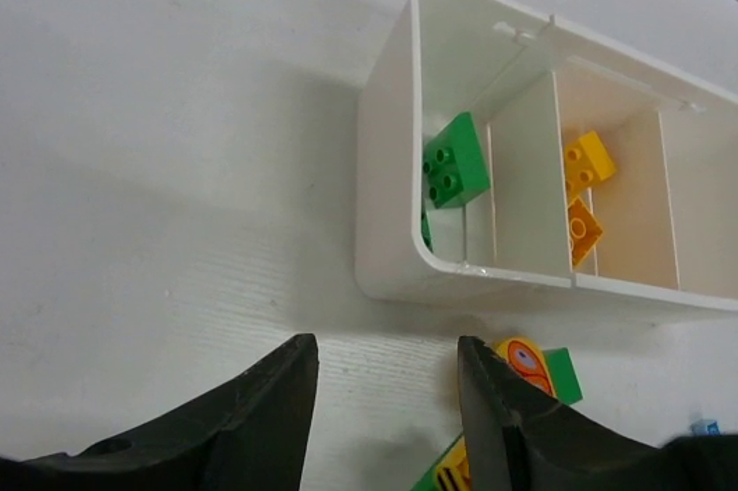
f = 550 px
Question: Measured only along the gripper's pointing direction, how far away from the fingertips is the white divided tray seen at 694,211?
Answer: 215 millimeters

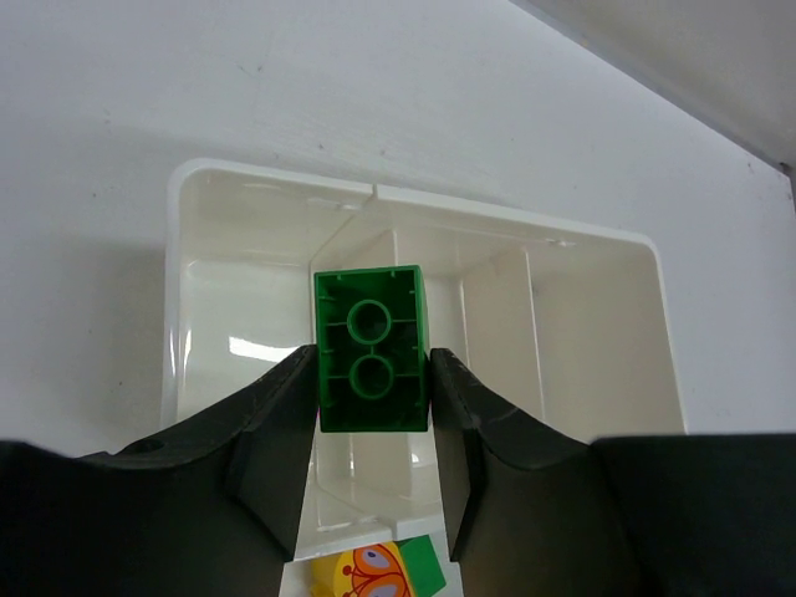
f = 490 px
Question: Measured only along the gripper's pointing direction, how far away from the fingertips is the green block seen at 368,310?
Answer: 8 millimeters

